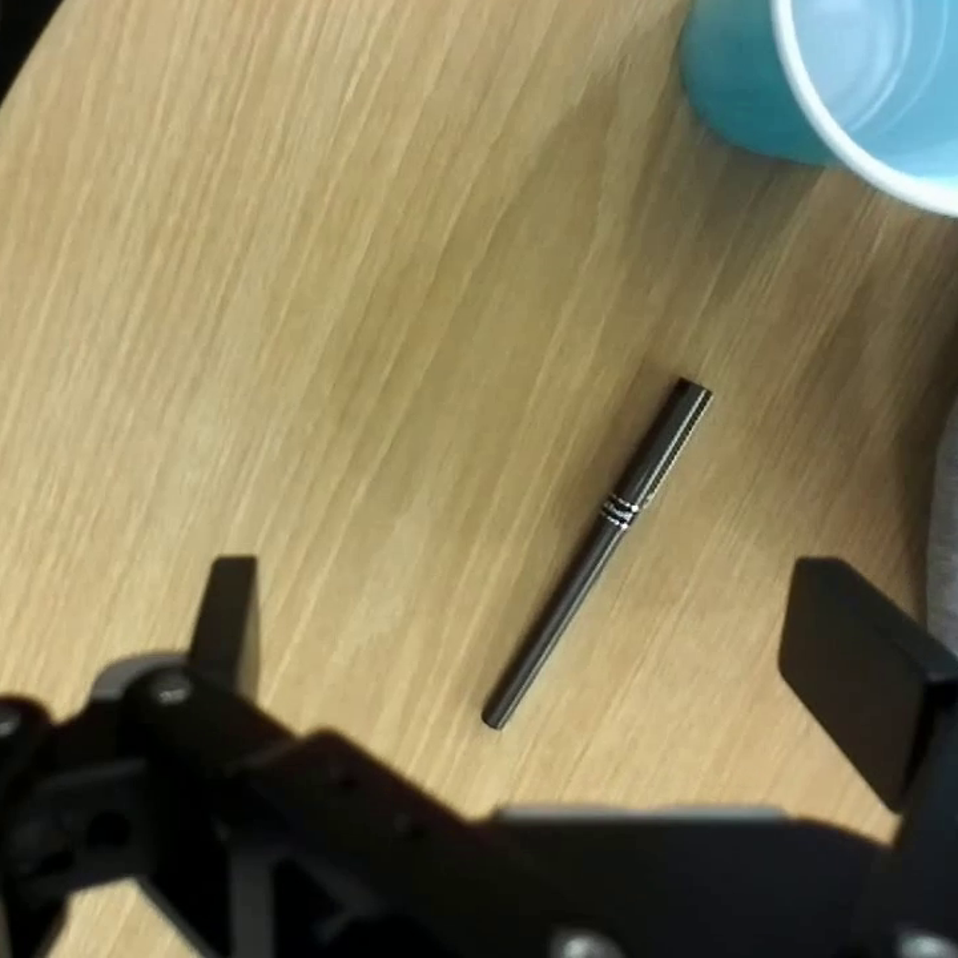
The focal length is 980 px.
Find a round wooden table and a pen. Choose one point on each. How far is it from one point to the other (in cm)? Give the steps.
Round wooden table: pixel (76, 399), depth ≈ 31.8 cm
Pen: pixel (592, 560), depth ≈ 32.1 cm
Offset across the image ≈ 17.7 cm
Depth offset = 32.1 − 31.8 = 0.3 cm
Total distance = √(offset across the image² + depth offset²) = √(17.7² + 0.3²) = 17.7 cm
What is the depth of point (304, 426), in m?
0.319
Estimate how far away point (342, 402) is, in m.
0.316
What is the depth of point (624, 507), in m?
0.314
